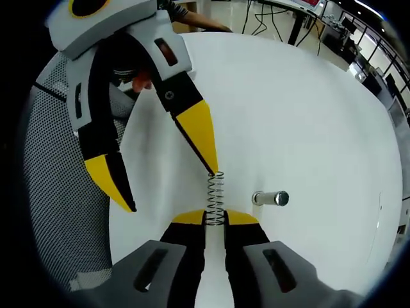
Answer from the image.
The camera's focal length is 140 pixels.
Is the surface at x=284, y=76 nearer the camera than the small coil spring at x=216, y=191, or is it the reverse? Answer: the small coil spring at x=216, y=191
So how far away from us is the bare metal pin at x=270, y=197 in this picture? Answer: ~97mm
Along the viewing direction, how far away is the surface at x=304, y=147? Answer: ~158mm
Is the surface at x=242, y=150 in excess of 80mm from the lens? (Y/N) Answer: Y
